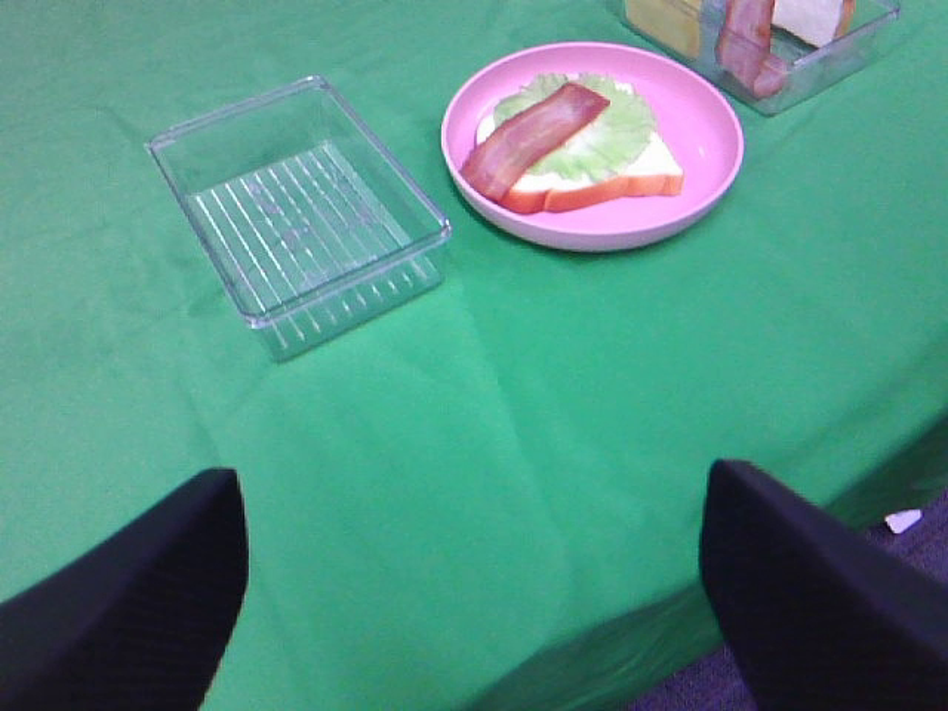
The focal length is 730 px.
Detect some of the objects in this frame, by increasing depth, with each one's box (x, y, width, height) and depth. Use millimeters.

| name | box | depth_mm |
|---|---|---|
| white bread slice | [477, 113, 207, 100] | 501 |
| green lettuce leaf | [493, 73, 163, 109] | 510 |
| clear plastic tray | [148, 76, 302, 284] | 512 |
| bacon slice | [461, 81, 149, 120] | 519 |
| pink plate | [441, 41, 303, 211] | 547 |
| bacon slice | [717, 0, 70, 98] | 549 |
| clear plastic tray | [624, 0, 275, 116] | 592 |

